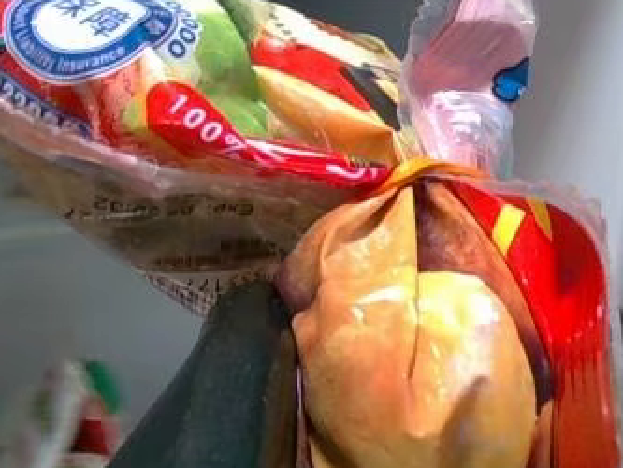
Give me the range from the camera to the point at (532, 339). (in mm) Roughly is fine. Answer in JSON. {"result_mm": 68}
Looking at this photo, what's the depth of the point at (390, 306)? (in mm) Roughly is fine. Answer in JSON. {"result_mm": 68}
Let me know whether the snack bag near (362, 236) is farther from the camera than 50 mm. Answer in JSON. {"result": true}
Does the point at (242, 377) fall at a range of less than 40 mm from the camera? Answer in JSON. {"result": false}
distance camera the point at (221, 367)
(in mm) Roughly is fine. Answer in JSON. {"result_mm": 68}
i need the depth for the point at (315, 75)
(in mm) Roughly is fine. Answer in JSON. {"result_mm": 100}
Please tell me the depth of the point at (225, 369) as seen from the camera. (in mm) Roughly is fine. Answer in JSON. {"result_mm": 68}
How much distance separates the camera from the point at (77, 467)? (in mm) Roughly is fine. Answer in JSON. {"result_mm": 345}
